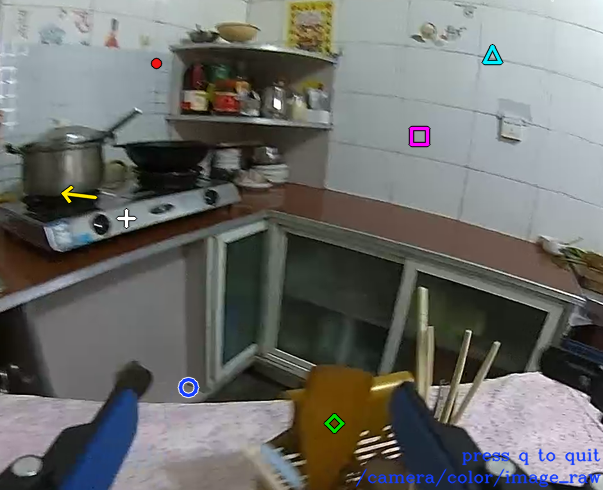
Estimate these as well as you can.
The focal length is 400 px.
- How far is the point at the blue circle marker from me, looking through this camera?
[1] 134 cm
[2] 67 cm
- 1
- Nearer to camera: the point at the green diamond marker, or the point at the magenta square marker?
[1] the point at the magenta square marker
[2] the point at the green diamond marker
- 2
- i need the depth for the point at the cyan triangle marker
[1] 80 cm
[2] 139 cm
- 2
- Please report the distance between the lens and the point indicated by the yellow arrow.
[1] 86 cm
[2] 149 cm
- 1
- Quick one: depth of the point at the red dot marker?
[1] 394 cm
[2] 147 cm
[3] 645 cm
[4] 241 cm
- 2
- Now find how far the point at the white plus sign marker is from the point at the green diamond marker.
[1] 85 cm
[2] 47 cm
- 1
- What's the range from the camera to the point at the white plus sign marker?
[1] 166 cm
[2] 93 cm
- 2
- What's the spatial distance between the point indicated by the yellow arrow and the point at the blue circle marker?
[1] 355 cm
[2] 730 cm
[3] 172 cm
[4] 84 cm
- 4
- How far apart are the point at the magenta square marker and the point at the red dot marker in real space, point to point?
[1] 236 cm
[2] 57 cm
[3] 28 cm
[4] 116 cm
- 4
